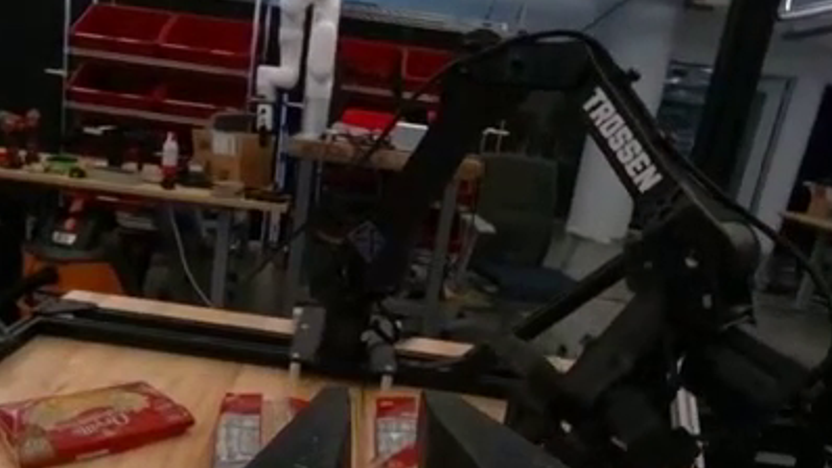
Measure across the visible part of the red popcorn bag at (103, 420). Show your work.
Real size ≈ 15.6 cm
Opposite edges: (1, 439), (182, 407)
Size in the image = √((182 - 1)² + (439 - 407)²) = 184 px
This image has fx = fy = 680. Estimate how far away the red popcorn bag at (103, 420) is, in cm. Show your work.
Depth = focal length · real size / size in the image = 680 · 15.6 / 184 = 57.7 cm
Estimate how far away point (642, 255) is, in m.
0.519
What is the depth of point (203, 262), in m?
3.393
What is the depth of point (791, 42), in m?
4.622
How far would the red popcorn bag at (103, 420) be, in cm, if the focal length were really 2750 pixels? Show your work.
Depth = focal length · real size / size in the image = 2750 · 15.6 / 184 = 233.2 cm
